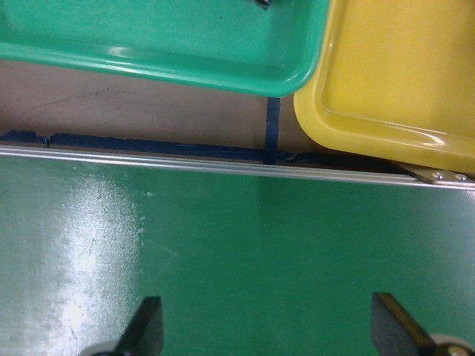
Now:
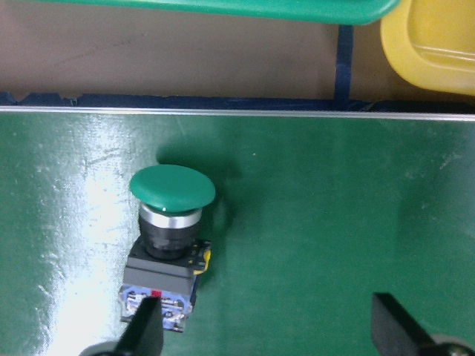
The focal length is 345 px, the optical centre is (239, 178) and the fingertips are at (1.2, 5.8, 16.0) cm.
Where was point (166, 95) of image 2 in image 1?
[125, 138]
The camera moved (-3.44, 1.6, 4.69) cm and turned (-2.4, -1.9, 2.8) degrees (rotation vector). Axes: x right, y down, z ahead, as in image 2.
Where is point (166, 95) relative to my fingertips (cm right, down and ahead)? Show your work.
Same point in image 1: (125, 138)
Lens distortion: small
Without the rotation = (125, 138) rotated by (2.4, 1.9, -2.8) degrees = (135, 129)
Disparity in y = 129 - 95 = 34 px
Pixels from centre = 129 - 178 = -49 px
Depth = (focal length * move down - pixels from centre * move ahead) / disparity = (345 * 1.6 - (-49) * 4.69) / 34 = (552 - (-229.81)) / 34 = 781.81 / 34 = 23.0 cm
Right of the camera = (x - centre x) * depth / focal length = (166 - 239) * 23.0 / 345 = -4.9 cm
Down from the camera = (y - centre y) * depth / focal length = (95 - 178) * 23.0 / 345 = -5.5 cm
Offset = (right, down, depth) - fingertips = (-4.9, -5.5, 23.0) - (1.2, 5.8, 16.0) = (-6.1, -11.3, 7.0) cm
If I closed now, would that point be between the fingertips? no
